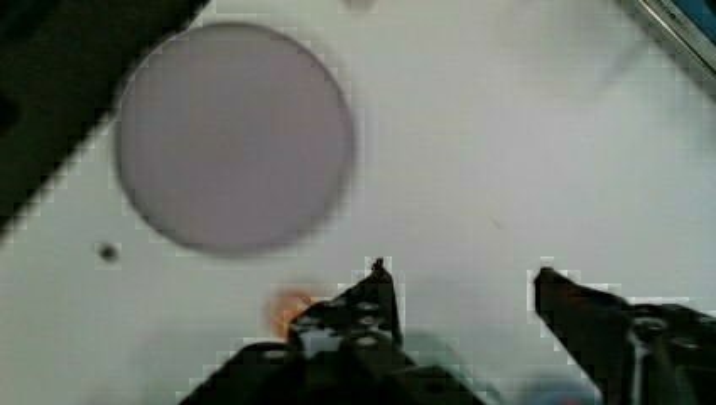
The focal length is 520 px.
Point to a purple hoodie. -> not in view
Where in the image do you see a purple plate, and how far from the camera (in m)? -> column 232, row 134, 0.51 metres
